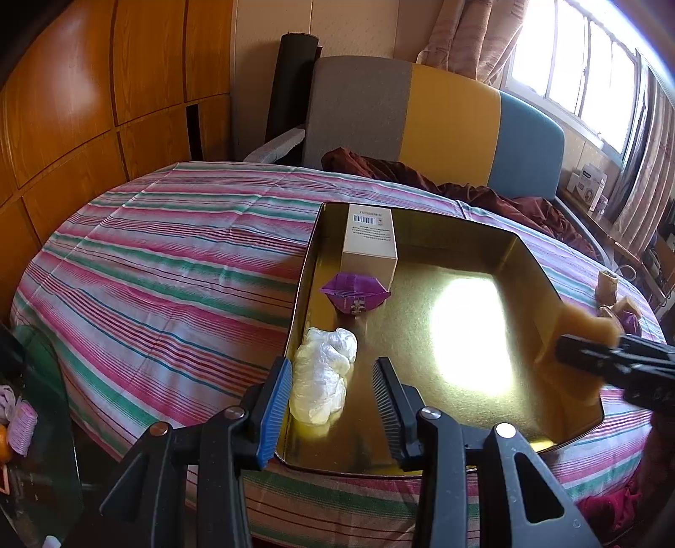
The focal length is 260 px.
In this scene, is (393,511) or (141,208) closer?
(393,511)

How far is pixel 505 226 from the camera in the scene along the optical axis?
0.41 metres

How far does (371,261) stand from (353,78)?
93.3cm

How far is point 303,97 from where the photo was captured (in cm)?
84.2

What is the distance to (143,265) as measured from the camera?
270 millimetres

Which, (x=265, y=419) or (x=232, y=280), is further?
(x=232, y=280)

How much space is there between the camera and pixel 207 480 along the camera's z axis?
0.04 metres

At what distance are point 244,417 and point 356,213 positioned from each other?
24.0cm

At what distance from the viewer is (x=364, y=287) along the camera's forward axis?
0.20m

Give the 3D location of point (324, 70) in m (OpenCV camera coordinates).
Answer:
(-0.030, -0.866, 0.728)

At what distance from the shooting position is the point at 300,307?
0.644ft

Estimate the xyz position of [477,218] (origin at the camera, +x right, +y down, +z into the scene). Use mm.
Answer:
(276, -140, 419)

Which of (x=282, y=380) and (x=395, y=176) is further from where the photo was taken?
(x=395, y=176)

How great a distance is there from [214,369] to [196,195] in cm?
35.5

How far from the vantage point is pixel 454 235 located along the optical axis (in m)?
0.31

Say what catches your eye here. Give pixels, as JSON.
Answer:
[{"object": "crumpled clear plastic bag", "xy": [322, 375]}]

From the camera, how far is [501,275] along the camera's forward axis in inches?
11.79

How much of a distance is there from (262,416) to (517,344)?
0.27 metres
